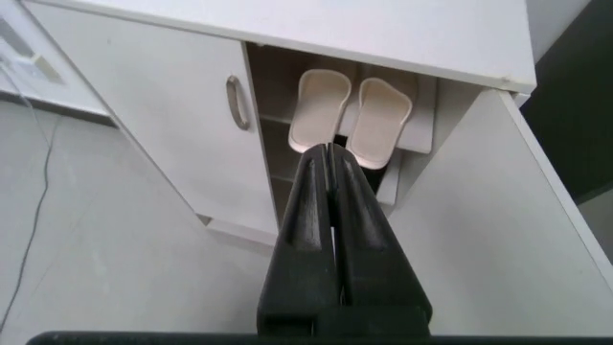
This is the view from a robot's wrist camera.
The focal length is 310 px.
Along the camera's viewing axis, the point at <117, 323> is 91.8 centimetres out.
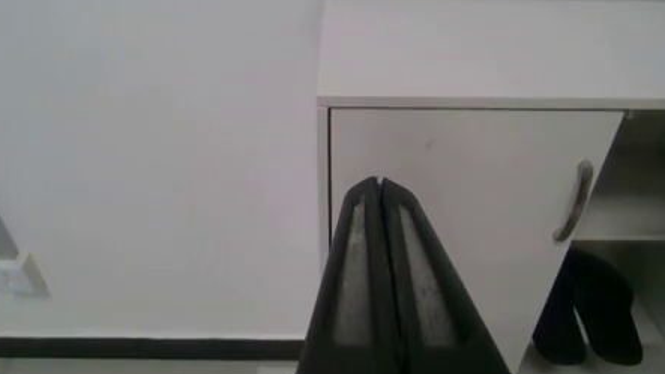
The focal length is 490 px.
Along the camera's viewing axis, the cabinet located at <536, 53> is 44.0 centimetres out.
